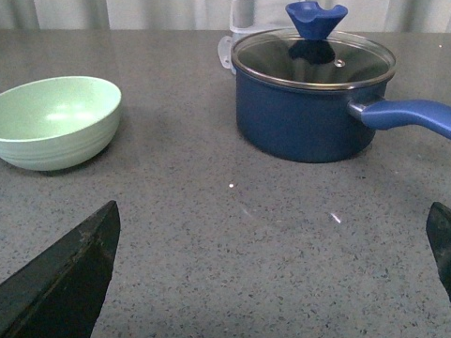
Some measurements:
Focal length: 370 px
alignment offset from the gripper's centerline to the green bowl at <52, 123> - left 217 mm; down 138 mm
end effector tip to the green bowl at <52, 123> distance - 388 mm
